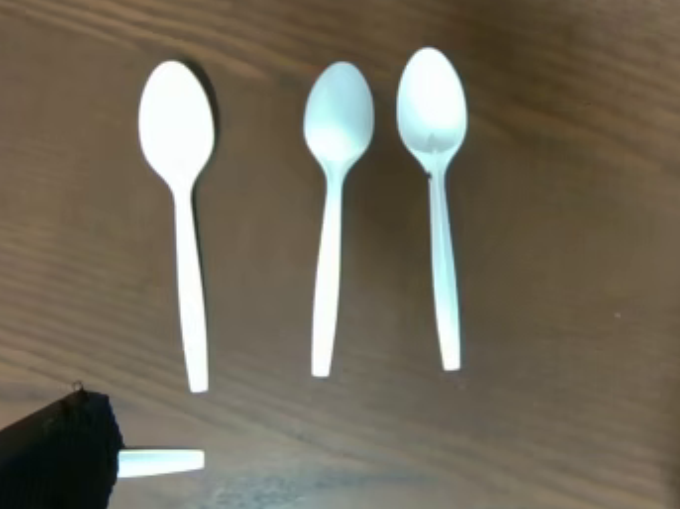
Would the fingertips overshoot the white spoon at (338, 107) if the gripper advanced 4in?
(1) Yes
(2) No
(2)
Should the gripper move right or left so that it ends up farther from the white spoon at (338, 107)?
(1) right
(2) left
(1)
